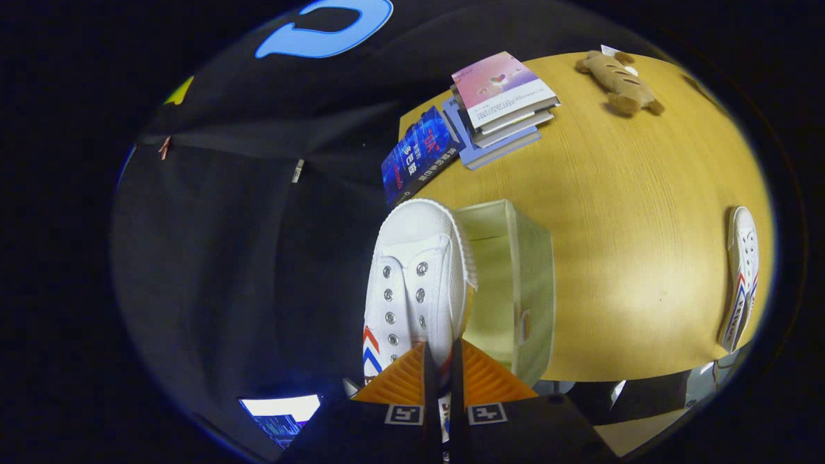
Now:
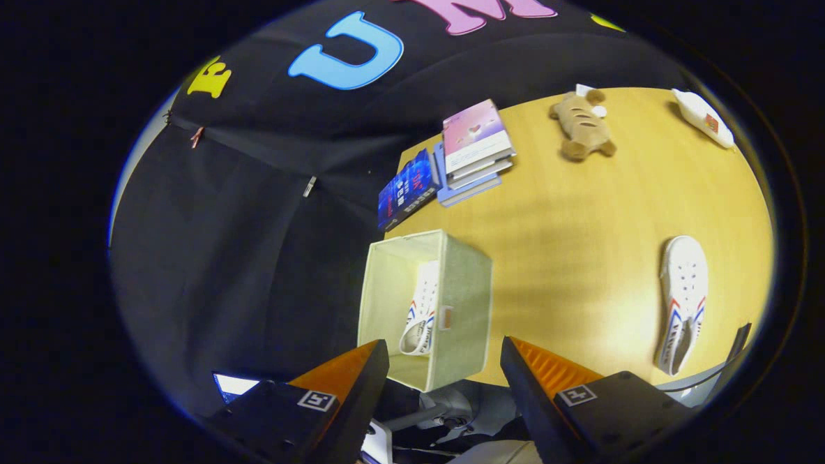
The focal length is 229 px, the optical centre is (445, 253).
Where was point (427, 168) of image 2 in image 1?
[442, 126]
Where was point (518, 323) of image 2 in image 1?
[587, 308]
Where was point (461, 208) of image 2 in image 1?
[494, 170]
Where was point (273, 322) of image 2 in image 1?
[284, 328]
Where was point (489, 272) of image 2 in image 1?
[548, 246]
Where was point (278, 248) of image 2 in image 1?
[274, 245]
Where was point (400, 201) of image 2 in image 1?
[412, 170]
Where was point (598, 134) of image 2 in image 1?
[643, 91]
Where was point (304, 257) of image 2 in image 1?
[305, 251]
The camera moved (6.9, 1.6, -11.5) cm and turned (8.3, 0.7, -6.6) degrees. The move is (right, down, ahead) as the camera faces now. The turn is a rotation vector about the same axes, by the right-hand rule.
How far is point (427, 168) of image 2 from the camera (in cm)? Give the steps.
Same point in image 1: (442, 126)
Lens distortion: too large to triangulate
Depth by eye: about 57.3 cm
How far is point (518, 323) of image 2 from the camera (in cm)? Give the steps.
Same point in image 1: (587, 308)
Lens distortion: too large to triangulate
Depth by eye: about 39.1 cm
